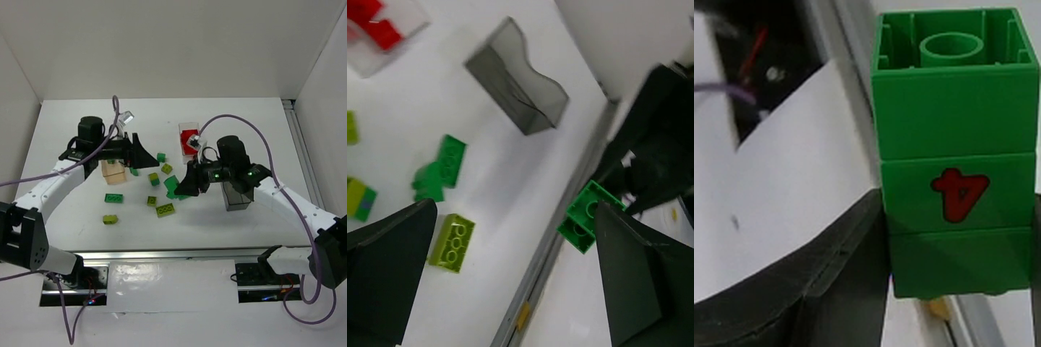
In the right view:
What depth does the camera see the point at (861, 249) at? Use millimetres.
Approximately 112 millimetres.
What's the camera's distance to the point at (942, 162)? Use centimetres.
Approximately 12.3 centimetres.
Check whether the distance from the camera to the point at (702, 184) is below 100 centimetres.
Yes.
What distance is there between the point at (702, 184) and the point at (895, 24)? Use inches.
Approximately 18.0 inches.
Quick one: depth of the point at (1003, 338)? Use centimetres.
Approximately 34.8 centimetres.
